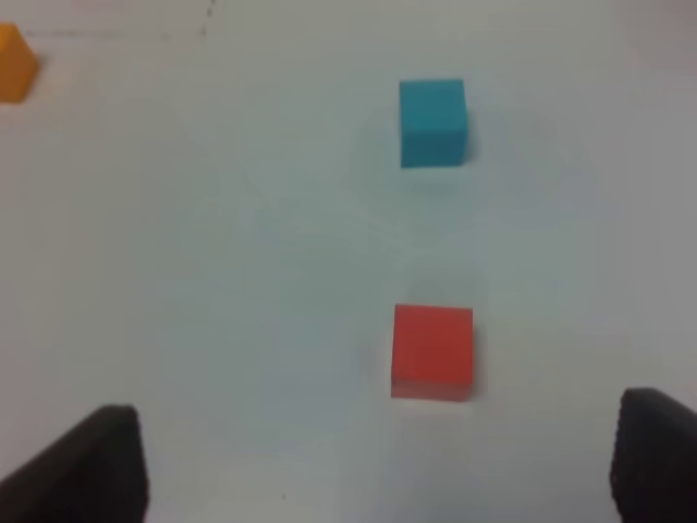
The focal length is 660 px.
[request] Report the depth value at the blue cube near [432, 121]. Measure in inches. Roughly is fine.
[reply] ~16 inches
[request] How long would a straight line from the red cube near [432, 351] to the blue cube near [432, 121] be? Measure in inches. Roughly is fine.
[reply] ~6 inches
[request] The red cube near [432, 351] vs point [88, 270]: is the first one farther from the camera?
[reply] nope
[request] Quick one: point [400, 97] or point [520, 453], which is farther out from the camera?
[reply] point [400, 97]
